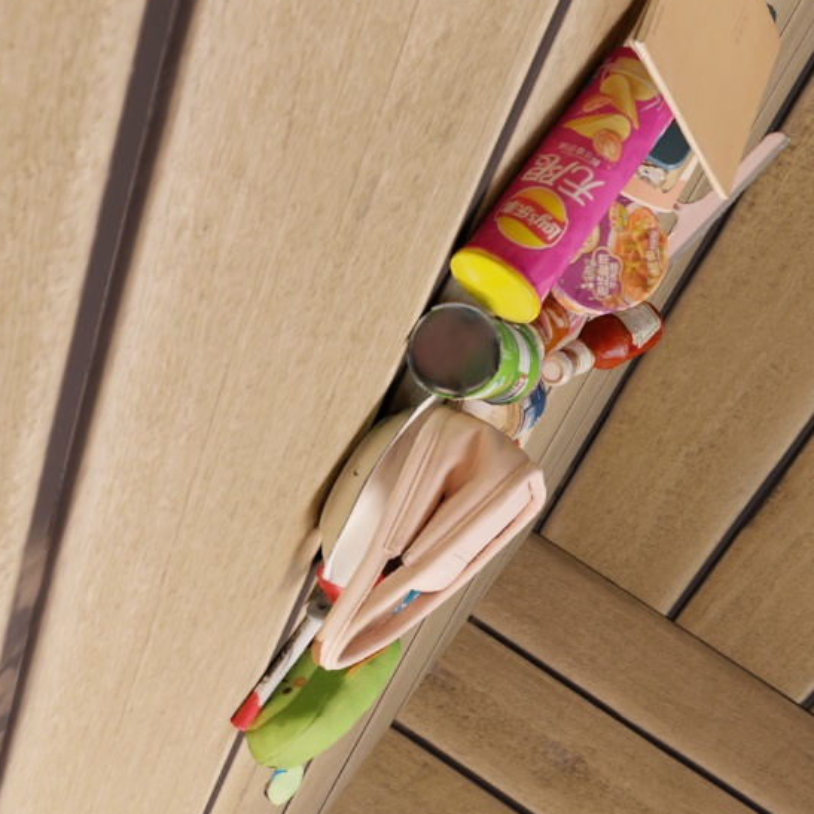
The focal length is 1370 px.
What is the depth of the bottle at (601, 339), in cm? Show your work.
Edges: (541, 368), (662, 322)
True size parallel to the image plane ≈ 13.4 cm
Size in pixels = √((662 - 541)² + (368 - 322)²) = 129 px
Depth = focal length · true size / size in pixels = 1370 · 13.4 / 129 = 142.3 cm
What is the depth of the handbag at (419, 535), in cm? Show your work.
Edges: (316, 662), (525, 453)
True size parallel to the image plane ≈ 23.6 cm
Size in pixels = √((525 - 316)² + (662 - 453)²) = 296 px
Depth = focal length · true size / size in pixels = 1370 · 23.6 / 296 = 109.2 cm
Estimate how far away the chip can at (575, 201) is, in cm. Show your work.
Edges: (651, 78), (478, 305)
True size parallel to the image plane ≈ 20.3 cm
Size in pixels = √((651 - 478)² + (305 - 78)²) = 285 px
Depth = focal length · true size / size in pixels = 1370 · 20.3 / 285 = 97.6 cm
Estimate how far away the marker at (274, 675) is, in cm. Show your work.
Edges: (322, 604), (237, 730)
True size parallel to the image plane ≈ 14.0 cm
Size in pixels = √((322 - 237)² + (730 - 604)²) = 152 px
Depth = focal length · true size / size in pixels = 1370 · 14.0 / 152 = 126.2 cm
